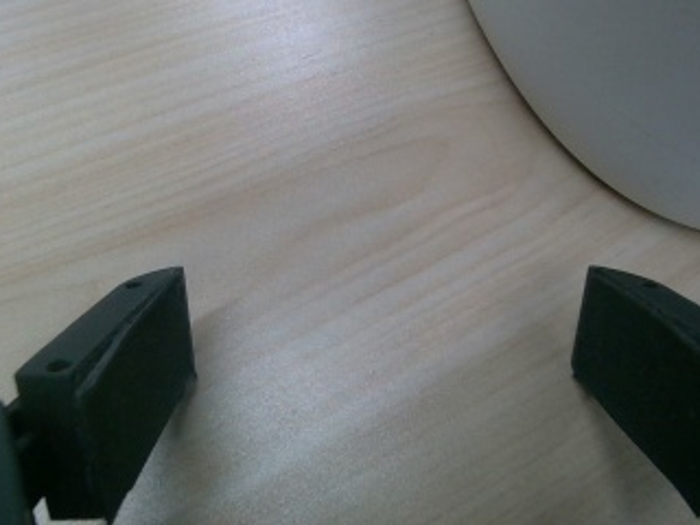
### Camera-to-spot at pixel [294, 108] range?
5.7 inches

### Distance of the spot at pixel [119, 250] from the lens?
4.7 inches

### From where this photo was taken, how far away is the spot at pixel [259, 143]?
5.4 inches

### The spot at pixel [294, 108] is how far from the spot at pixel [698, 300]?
4.7 inches

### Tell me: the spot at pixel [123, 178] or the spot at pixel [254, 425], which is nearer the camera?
the spot at pixel [254, 425]

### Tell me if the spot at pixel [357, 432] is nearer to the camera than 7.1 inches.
yes

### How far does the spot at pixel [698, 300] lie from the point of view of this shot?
4.6 inches

